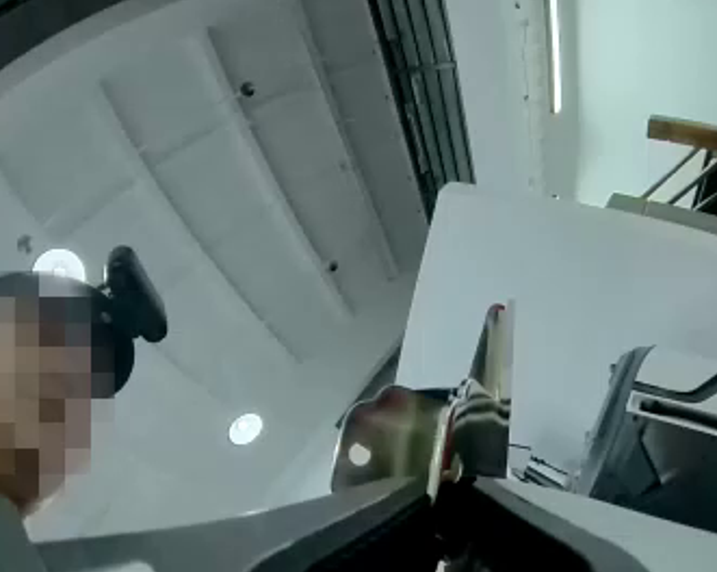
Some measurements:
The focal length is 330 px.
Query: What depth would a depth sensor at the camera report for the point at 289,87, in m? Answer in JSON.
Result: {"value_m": 5.4}
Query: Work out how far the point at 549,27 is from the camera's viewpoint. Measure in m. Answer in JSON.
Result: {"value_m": 2.4}
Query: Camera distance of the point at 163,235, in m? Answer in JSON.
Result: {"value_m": 5.1}
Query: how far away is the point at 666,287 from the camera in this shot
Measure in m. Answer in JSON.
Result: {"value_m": 0.8}
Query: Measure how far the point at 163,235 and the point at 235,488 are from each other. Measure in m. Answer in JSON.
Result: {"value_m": 5.0}
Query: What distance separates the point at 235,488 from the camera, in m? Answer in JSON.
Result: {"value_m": 6.3}
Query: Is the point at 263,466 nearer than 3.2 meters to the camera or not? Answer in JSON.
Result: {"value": false}
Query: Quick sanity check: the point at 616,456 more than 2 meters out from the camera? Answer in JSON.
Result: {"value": false}
